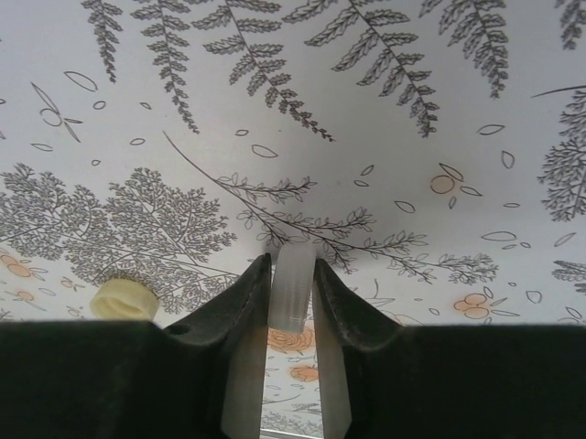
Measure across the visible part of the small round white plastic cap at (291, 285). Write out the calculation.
Physical size: about 3.5 cm
Edges: (284, 330), (299, 243)
Apparent size = sqrt((299 - 284)^2 + (330 - 243)^2) = 88 px
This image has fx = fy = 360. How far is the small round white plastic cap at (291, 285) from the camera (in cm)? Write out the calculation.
Depth = focal length * physical size / apparent size = 360 * 3.5 / 88 = 14.3 cm
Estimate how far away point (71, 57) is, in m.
0.10
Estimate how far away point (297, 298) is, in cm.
13.7
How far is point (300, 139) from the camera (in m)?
0.11
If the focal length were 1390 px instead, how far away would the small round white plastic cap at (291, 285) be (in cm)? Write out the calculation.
Depth = focal length * physical size / apparent size = 1390 * 3.5 / 88 = 55.3 cm
